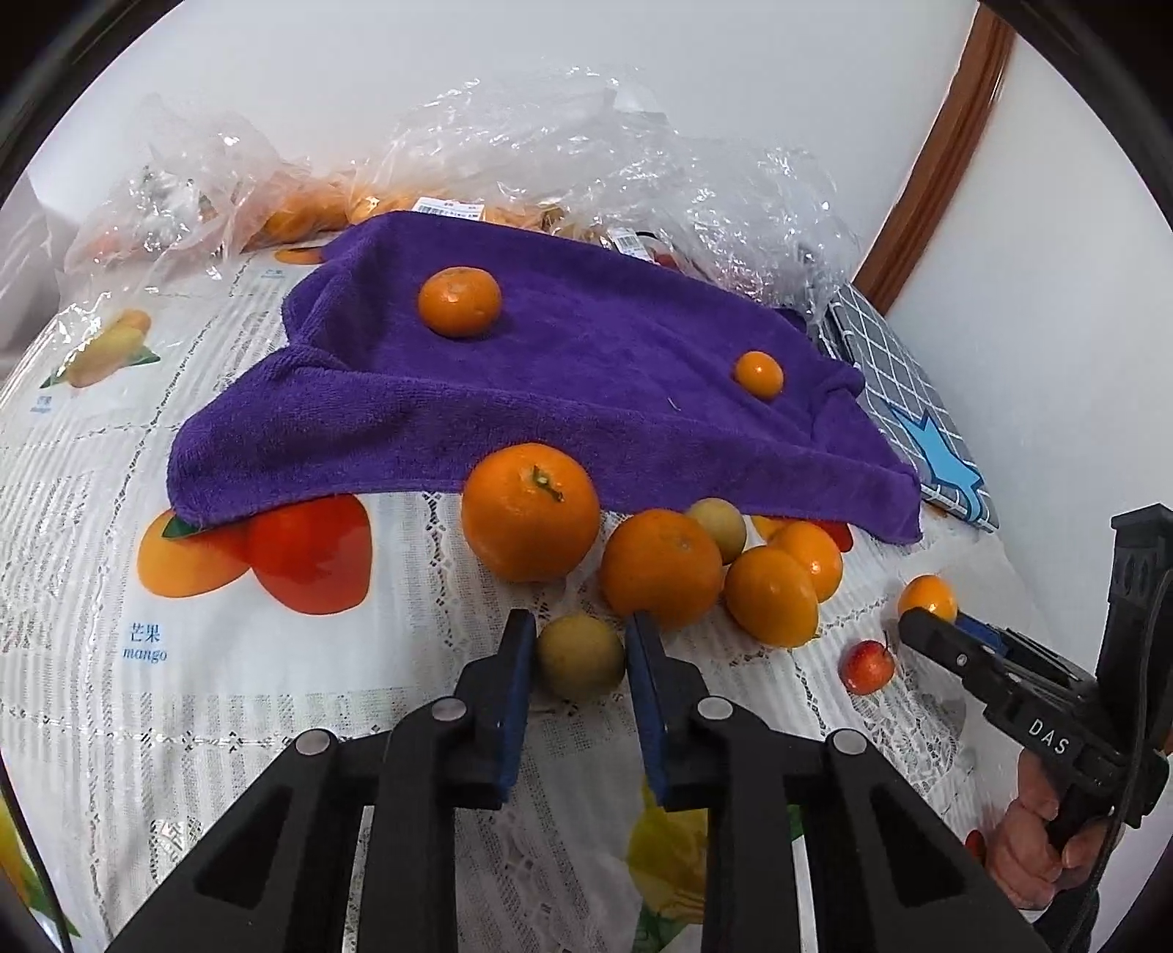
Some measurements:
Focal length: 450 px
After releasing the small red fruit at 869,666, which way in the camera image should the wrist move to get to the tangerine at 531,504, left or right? left
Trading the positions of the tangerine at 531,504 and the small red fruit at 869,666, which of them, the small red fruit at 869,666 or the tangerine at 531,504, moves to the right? the tangerine
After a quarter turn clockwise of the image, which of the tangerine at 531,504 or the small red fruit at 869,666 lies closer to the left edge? the small red fruit
